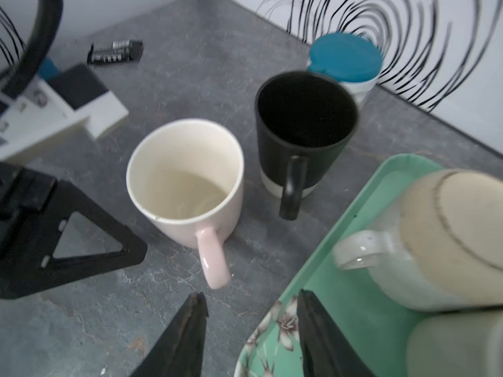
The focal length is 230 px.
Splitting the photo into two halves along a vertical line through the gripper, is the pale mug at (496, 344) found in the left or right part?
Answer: right
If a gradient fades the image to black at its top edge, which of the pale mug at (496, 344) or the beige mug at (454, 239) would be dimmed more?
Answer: the beige mug
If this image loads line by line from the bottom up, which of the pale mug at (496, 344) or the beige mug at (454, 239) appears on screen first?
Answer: the pale mug
